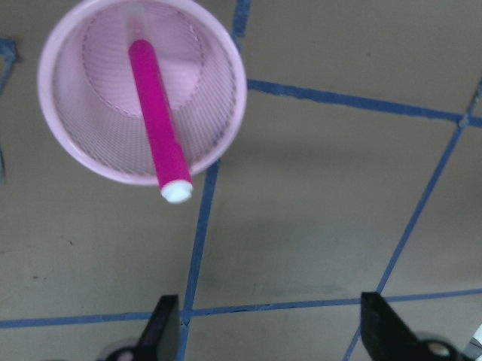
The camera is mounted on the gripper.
How far is the fingertip position from the pink pen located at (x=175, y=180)? -> About 2.8 inches.
